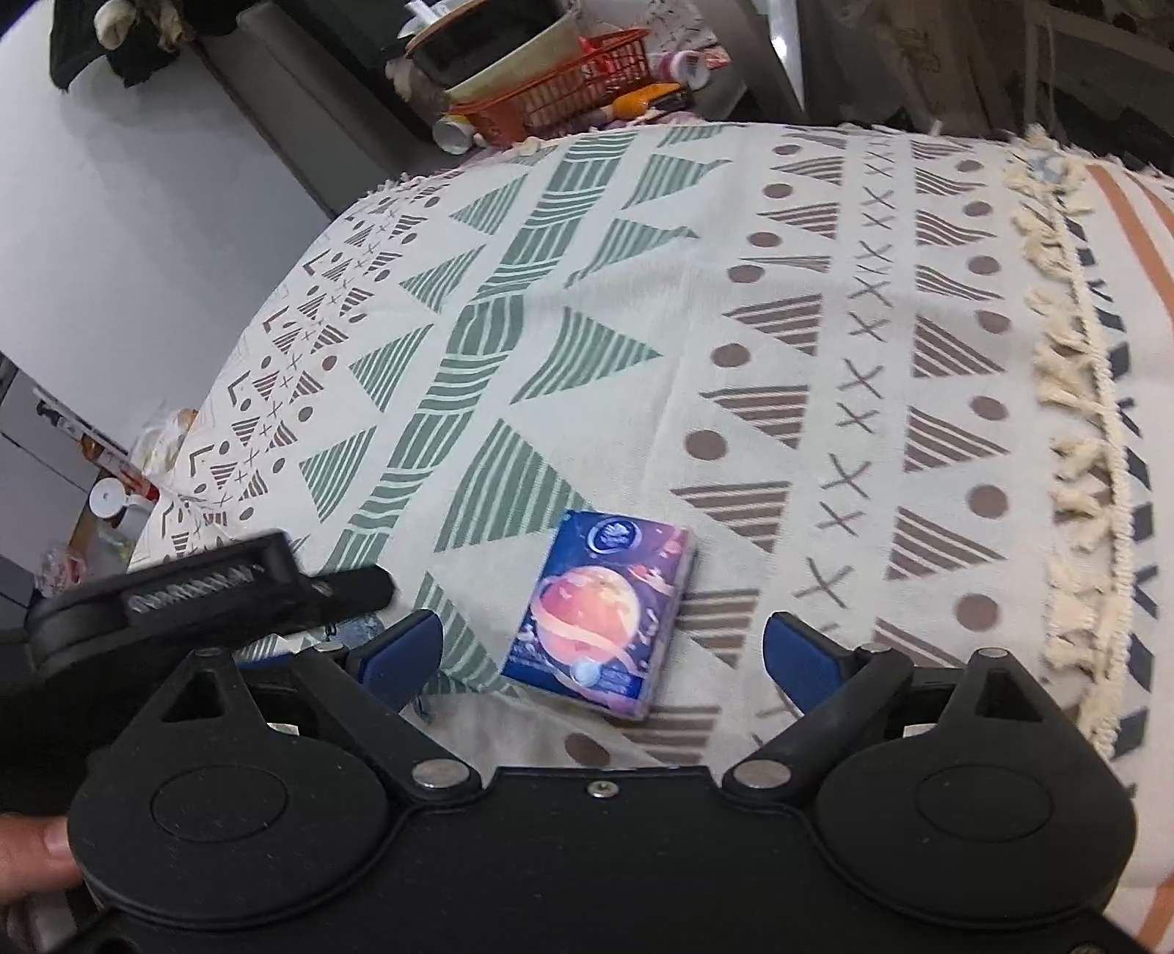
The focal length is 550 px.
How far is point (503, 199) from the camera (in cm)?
39.6
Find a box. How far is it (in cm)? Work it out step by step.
Pixel: (596, 624)
Edges: (535, 588), (671, 628)
Apparent span = sqrt((671 - 535)^2 + (628 - 588)^2) = 142 px
Real span ≈ 5.1 cm
Distance from the camera = focal length * real span / apparent span = 550 * 5.1 / 142 = 19.8 cm
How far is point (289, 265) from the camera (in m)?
1.299
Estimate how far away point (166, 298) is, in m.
0.998
